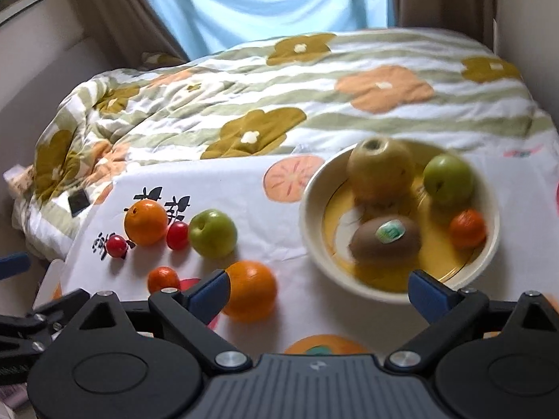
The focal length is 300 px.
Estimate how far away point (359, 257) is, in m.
0.257
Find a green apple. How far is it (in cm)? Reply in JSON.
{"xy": [212, 230], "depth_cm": 28.4}
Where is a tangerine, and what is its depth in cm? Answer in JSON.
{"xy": [254, 286], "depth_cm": 23.9}
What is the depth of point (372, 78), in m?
0.850
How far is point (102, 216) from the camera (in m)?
0.395
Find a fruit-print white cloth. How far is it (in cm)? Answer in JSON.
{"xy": [550, 252], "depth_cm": 24.0}
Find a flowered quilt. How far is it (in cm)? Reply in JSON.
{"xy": [316, 92], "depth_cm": 84.0}
